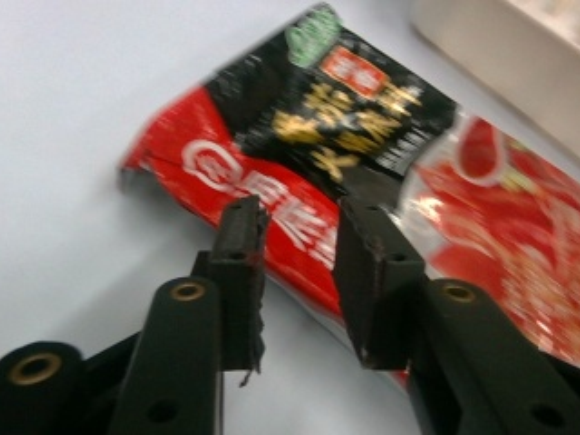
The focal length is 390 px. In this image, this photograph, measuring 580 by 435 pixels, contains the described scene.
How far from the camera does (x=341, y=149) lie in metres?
0.175

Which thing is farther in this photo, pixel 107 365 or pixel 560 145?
pixel 560 145

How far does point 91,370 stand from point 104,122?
0.154 m

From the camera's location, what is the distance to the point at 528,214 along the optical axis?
166 mm

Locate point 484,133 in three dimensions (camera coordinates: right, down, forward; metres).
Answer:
(0.091, -0.039, 0.190)

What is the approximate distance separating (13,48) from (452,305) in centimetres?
23.8

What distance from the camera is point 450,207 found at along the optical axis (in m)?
0.165

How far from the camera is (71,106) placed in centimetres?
18.6

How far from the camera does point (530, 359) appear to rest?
5.8cm

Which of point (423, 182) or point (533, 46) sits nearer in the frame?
point (423, 182)

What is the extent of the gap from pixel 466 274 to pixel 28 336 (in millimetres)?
159

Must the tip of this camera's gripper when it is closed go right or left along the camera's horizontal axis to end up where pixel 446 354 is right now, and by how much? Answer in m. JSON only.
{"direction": "right", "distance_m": 0.023}

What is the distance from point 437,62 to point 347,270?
21.4 centimetres

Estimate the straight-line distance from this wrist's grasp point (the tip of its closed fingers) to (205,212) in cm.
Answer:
4.4

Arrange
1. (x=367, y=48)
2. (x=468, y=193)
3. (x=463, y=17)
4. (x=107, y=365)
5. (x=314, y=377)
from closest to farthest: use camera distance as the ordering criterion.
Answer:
(x=107, y=365) → (x=314, y=377) → (x=468, y=193) → (x=367, y=48) → (x=463, y=17)

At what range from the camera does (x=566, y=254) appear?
0.156 meters

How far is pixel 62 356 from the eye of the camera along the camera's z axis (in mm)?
57

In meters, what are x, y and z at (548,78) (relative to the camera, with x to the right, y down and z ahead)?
(0.138, -0.075, 0.220)

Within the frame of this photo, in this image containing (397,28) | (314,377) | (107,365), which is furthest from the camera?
(397,28)

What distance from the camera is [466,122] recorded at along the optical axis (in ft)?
0.625

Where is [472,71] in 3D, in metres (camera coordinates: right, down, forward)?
(0.113, -0.091, 0.253)

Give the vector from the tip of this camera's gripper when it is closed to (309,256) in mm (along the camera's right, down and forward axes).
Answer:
(5, 7, 31)

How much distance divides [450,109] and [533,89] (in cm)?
7.4

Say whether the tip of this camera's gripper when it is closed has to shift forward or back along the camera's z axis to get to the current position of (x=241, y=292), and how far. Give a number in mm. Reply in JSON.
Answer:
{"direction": "back", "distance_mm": 36}

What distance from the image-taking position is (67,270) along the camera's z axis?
5.85 inches
